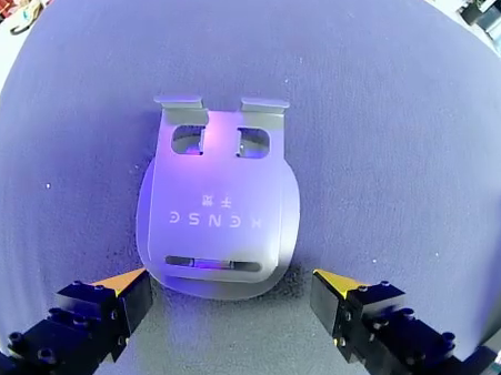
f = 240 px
Check whether the width of the metal phone stand is under 20 cm.
A) No B) Yes
-> B
